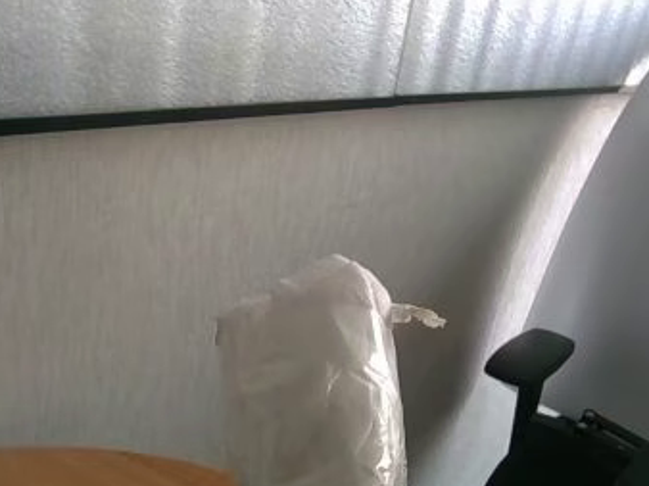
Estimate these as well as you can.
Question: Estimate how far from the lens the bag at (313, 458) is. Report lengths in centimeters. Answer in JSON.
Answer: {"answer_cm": 16}

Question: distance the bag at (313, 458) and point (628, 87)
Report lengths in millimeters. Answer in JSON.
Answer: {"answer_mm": 1375}

